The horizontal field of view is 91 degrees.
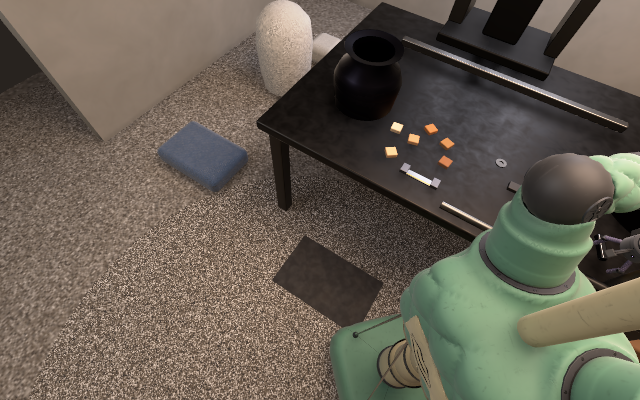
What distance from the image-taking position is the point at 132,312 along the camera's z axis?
1.689 metres

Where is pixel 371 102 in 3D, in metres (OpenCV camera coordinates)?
(0.213, -0.404, 1.310)

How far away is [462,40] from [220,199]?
1.695m

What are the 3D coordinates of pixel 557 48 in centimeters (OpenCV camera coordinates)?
(120.4, -76.8, 160.3)

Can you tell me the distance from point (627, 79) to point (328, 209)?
274.5cm

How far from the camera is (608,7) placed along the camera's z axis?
2360mm

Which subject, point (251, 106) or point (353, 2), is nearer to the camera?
point (251, 106)

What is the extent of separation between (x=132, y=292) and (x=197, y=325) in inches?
16.58

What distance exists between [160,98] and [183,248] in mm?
1321

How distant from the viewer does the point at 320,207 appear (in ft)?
6.814

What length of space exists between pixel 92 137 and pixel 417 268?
7.944 feet

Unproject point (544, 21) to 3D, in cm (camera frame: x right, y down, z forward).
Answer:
(186.5, -148.3, 262.7)

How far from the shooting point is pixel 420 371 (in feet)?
2.254

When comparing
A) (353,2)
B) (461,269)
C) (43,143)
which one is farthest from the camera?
(353,2)

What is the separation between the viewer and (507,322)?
554mm

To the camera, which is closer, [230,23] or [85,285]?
[85,285]

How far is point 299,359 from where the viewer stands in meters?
1.611

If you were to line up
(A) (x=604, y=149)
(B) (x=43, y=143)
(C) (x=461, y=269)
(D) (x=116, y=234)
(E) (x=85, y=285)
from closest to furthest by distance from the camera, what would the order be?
(C) (x=461, y=269) → (A) (x=604, y=149) → (E) (x=85, y=285) → (D) (x=116, y=234) → (B) (x=43, y=143)

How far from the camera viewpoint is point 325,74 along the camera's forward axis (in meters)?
1.572

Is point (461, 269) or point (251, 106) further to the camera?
point (251, 106)

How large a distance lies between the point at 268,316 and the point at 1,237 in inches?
65.40

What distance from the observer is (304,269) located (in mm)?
1850

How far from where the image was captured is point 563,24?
153.2cm
